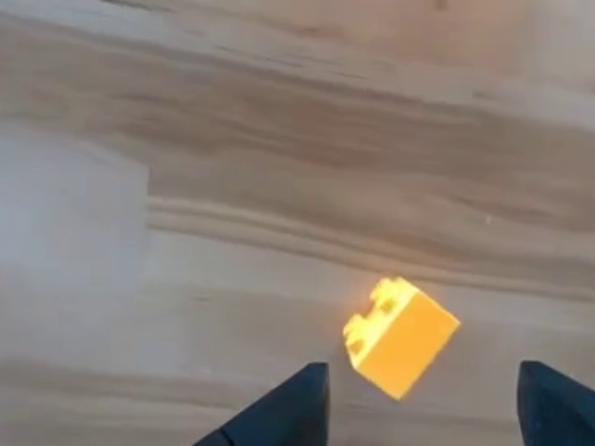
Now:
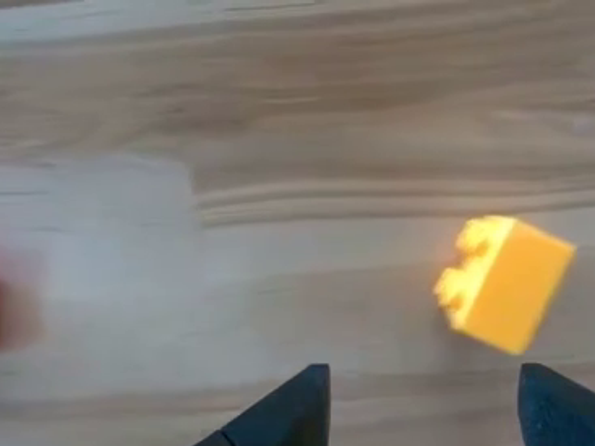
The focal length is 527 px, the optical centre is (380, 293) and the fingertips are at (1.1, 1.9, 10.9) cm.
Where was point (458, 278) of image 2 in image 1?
[363, 325]
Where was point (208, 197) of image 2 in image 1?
[159, 201]
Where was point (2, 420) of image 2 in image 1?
out of view
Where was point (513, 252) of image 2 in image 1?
[412, 313]
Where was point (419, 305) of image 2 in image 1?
[324, 341]
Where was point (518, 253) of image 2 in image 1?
[416, 316]
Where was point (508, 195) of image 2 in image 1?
[415, 264]
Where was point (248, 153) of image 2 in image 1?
[207, 173]
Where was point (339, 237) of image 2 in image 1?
[270, 266]
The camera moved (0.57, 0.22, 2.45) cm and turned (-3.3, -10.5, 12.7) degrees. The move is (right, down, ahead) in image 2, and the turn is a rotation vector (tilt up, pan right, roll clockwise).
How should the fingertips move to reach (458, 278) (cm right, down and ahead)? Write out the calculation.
In image 1: (363, 325)
Lens distortion: small
Without the rotation = (363, 325) rotated by (3.3, 10.5, -12.7) degrees = (464, 287)
Parallax in y = 287 - 278 = 9 px, too small to triangulate
Estimated depth: about 15.4 cm
Right of the camera = (x - centre x) * depth / focal length = (458 - 380) * 15.4 / 527 = 2.3 cm
Down from the camera = (y - centre y) * depth / focal length = (278 - 293) * 15.4 / 527 = -0.4 cm
Offset = (right, down, depth) - fingertips = (2.3, -0.4, 15.4) - (1.1, 1.9, 10.9) = (1.2, -2.3, 4.5) cm
Between the fingers? no
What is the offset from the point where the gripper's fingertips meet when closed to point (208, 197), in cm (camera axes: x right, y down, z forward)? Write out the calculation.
In image 1: (159, 201)
Lens distortion: small
Without the rotation = (159, 201) rotated by (3.3, 10.5, -12.7) degrees = (247, 214)
Parallax in x = 247 - 208 = 39 px
Pixels from centre = 247 - 380 = -133 px
Depth = (focal length * move right - pixels from centre * move ahead) / parallax = (527 * 0.57 - (-133) * 2.45) / 39 = (300.39 - (-325.85)) / 39 = 626.24 / 39 = 16.1 cm
Right of the camera = (x - centre x) * depth / focal length = (208 - 380) * 16.1 / 527 = -5.3 cm
Down from the camera = (y - centre y) * depth / focal length = (197 - 293) * 16.1 / 527 = -2.9 cm
Offset = (right, down, depth) - fingertips = (-5.3, -2.9, 16.1) - (1.1, 1.9, 10.9) = (-6.4, -4.8, 5.2) cm
Between the fingers? no
